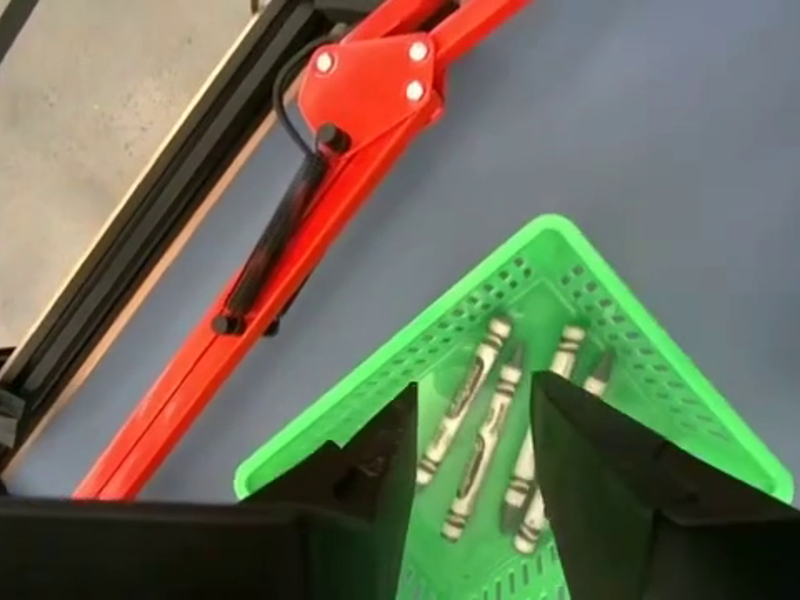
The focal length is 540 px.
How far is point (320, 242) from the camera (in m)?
0.199
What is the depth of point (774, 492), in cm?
15.7
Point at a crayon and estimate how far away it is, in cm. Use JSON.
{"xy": [490, 347], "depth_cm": 22.2}
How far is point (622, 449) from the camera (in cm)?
7.1
